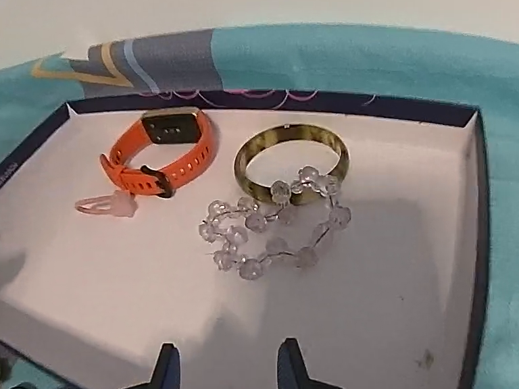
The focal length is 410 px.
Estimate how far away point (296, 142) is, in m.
0.235
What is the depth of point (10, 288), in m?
0.219
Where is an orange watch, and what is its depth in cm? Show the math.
Location: (165, 125)
Endpoints: (123, 190), (204, 114)
Size in pixels = √((204 − 123)² + (190 − 114)²) = 111 px
Real size ≈ 6.7 cm
Depth = focal length × real size ÷ size in pixels = 410 × 6.7 ÷ 111 = 24.7 cm
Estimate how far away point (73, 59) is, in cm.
36.3
